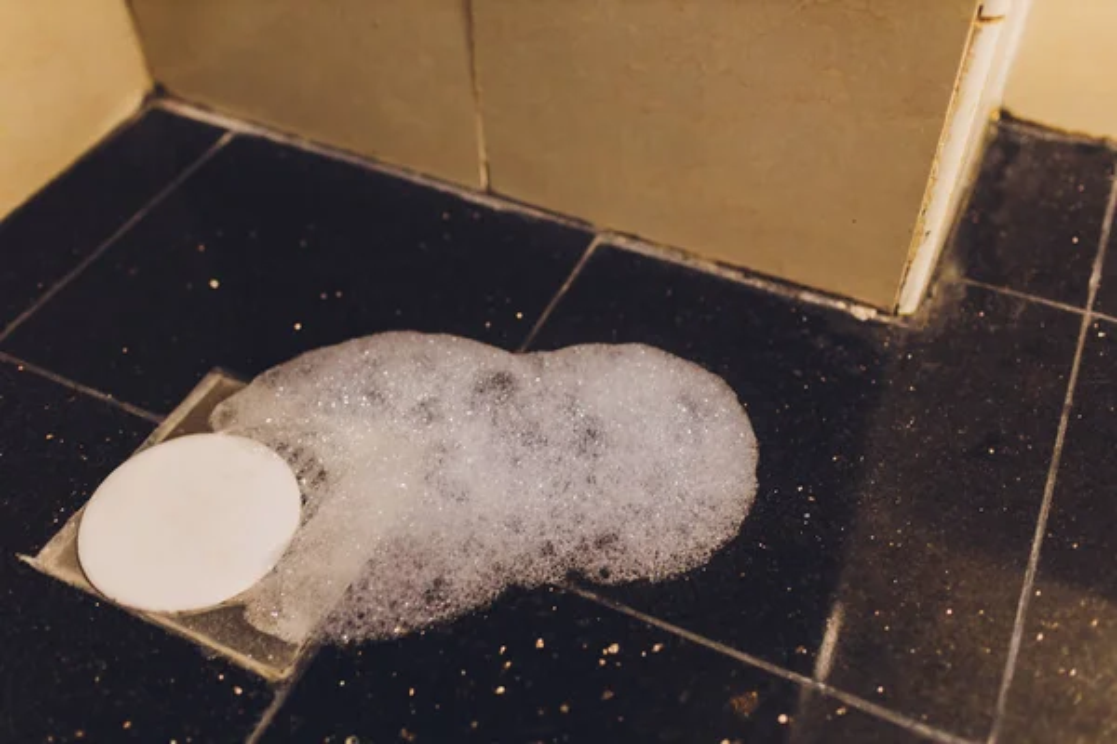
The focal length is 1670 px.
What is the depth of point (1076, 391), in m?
0.83
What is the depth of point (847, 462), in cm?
80.8
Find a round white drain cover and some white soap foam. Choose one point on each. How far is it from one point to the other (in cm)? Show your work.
Round white drain cover: pixel (188, 523), depth ≈ 78.6 cm
White soap foam: pixel (488, 475), depth ≈ 80.5 cm
Offset across the image ≈ 14.2 cm
Depth offset = 80.5 - 78.6 = 1.9 cm
Distance = sqrt(offset across the image^2 + depth offset^2) = sqrt(14.2^2 + 1.9^2) = 14.3 cm
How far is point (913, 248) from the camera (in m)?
0.84
